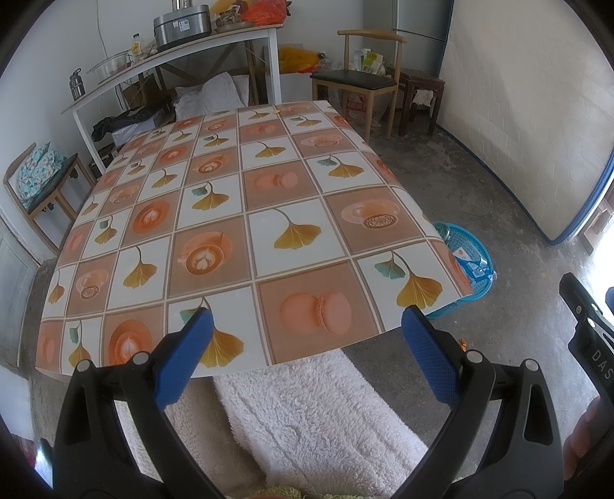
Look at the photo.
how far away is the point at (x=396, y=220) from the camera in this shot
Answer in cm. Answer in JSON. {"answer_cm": 25.8}
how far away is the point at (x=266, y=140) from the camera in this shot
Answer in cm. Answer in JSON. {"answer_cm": 40.2}
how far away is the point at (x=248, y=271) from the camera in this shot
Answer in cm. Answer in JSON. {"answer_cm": 22.3}
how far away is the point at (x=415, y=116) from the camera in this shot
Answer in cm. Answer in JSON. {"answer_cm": 159.7}
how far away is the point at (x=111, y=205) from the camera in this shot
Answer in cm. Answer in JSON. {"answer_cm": 31.7}
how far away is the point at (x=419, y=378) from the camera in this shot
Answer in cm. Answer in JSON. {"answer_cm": 52.9}
